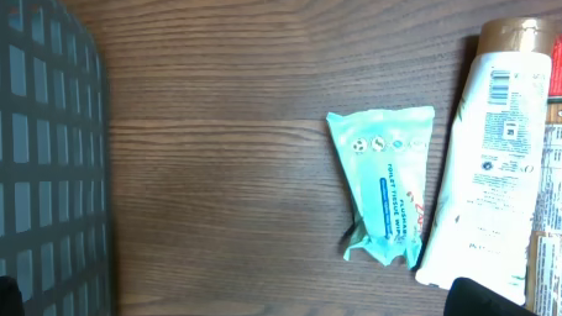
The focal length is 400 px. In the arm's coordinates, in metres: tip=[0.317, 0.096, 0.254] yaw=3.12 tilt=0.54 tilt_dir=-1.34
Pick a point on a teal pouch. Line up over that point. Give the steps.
Teal pouch: pixel (379, 137)
Going straight down, the gripper lands at: (268, 214)
Gap right in the image ≈ 0.090 m
Gap up in the image ≈ 0.064 m
Image right, in the arm's axes = (cos(yaw), sin(yaw)) = (cos(3.12), sin(3.12)) = (-1.000, 0.022)
Image up, in the arm's axes = (-sin(yaw), cos(yaw)) = (-0.022, -1.000)
Move = gap right · image right + gap up · image up = 0.090 · (-1.000, 0.022) + 0.064 · (-0.022, -1.000) = (-0.091, -0.062) m
Goal = tip + move = (0.317, 0.096) + (-0.091, -0.062) = (0.226, 0.034) m
Distance to move = √((-0.091)² + (-0.062)²) = 0.110 m
Lined up already (within 0.02 m)? 0.110 ≥ 0.02, so no
